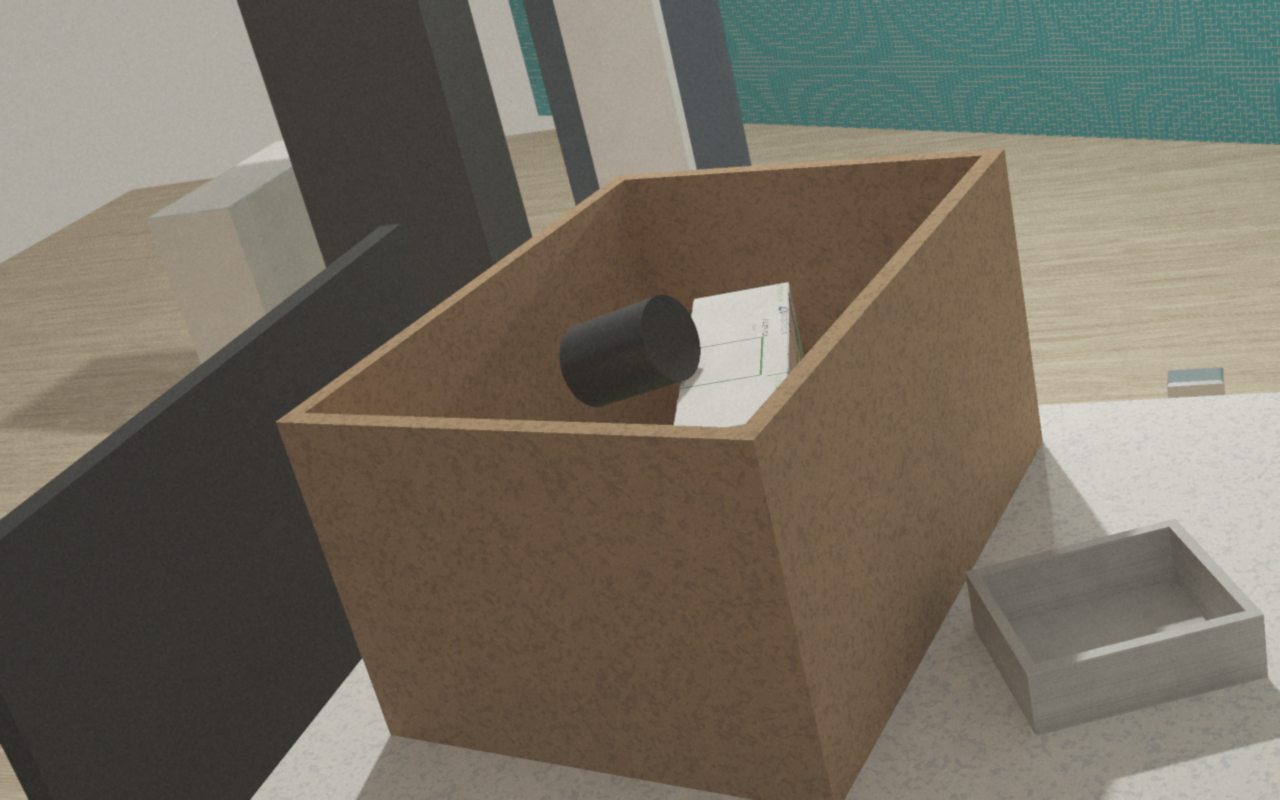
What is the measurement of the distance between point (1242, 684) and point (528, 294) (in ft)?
1.671

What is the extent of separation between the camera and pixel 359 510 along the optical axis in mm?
835

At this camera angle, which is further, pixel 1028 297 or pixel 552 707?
pixel 1028 297

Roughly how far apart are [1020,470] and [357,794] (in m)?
0.488

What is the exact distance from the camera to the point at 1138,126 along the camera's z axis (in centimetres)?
413.7

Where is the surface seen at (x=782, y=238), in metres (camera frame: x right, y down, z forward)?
(0.103, -0.117, 1.079)

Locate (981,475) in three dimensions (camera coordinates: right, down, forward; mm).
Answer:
(219, 48, 952)

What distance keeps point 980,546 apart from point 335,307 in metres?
0.521

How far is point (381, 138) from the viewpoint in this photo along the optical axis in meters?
3.048

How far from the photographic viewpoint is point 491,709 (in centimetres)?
86.2

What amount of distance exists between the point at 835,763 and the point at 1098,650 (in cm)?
14.9

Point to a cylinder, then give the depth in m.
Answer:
[630, 351], 0.867 m

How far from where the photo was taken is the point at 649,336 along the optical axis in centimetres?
86.5

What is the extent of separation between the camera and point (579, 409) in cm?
107.5

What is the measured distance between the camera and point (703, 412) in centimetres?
83.7

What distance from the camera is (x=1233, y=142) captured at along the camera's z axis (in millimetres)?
3950

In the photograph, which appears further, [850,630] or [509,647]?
[509,647]

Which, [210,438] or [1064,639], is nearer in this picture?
[1064,639]
